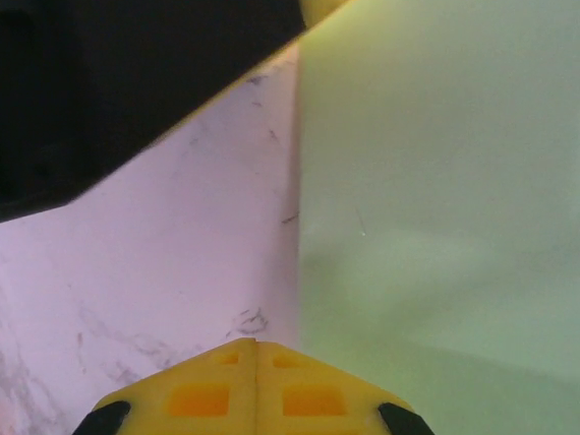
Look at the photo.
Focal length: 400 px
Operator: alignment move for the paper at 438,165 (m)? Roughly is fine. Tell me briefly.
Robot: 0.04 metres right and 0.05 metres up, then it's aligned.
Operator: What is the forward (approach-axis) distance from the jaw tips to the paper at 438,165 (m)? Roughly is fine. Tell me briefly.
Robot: 0.01 metres from the fingertips.
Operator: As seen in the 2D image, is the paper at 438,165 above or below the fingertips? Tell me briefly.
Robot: The paper at 438,165 appears above the fingertips in the 2D image.
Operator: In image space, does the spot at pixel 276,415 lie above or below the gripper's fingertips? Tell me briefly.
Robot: The spot at pixel 276,415 appears below the gripper's fingertips in the frame.
